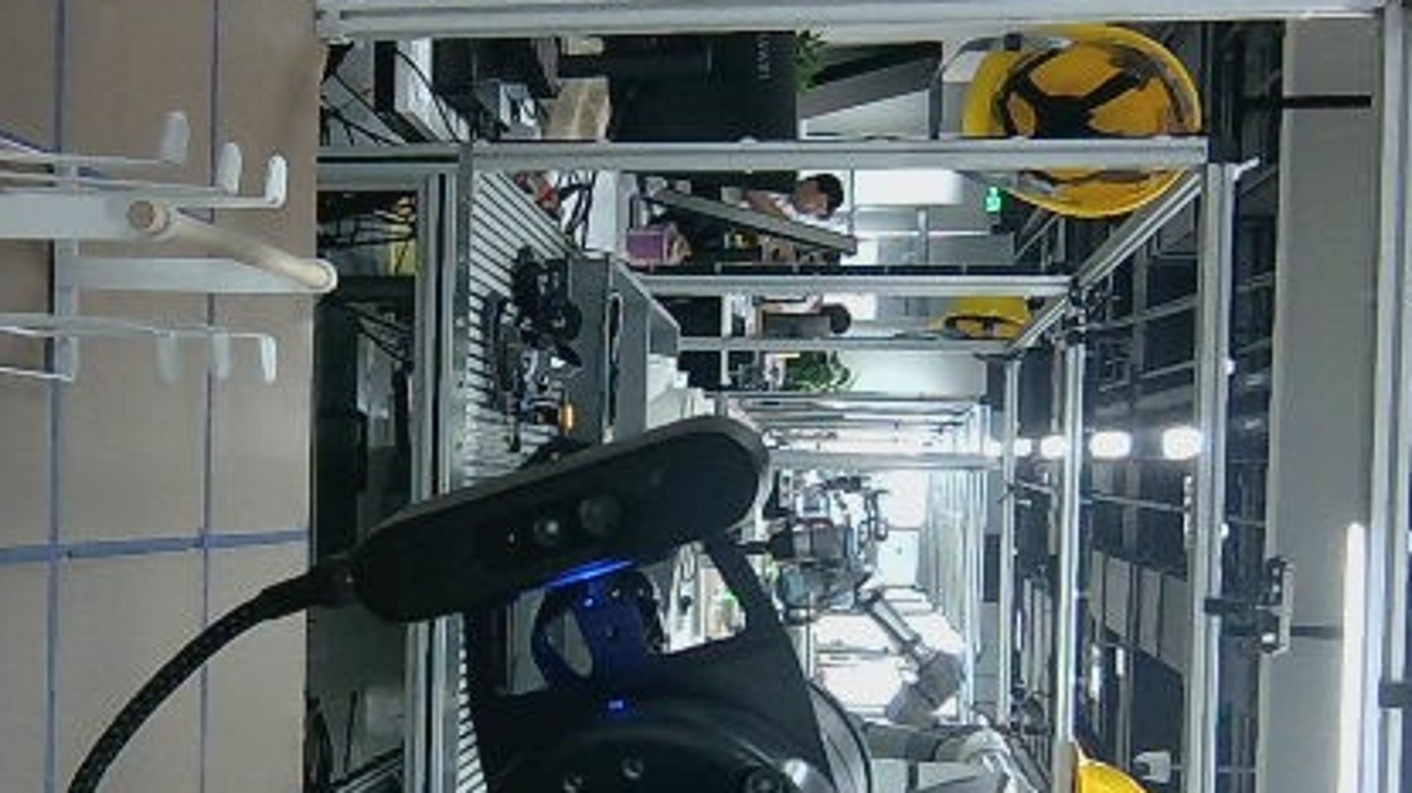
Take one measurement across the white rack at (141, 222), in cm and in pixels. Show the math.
Real span ≈ 13.8 cm
Edges: (56, 377), (80, 153)
Span in pixels = √((80 − 56)² + (377 − 153)²) = 225 px
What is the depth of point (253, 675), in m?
1.32
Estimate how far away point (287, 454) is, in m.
1.37
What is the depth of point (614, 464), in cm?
30.7
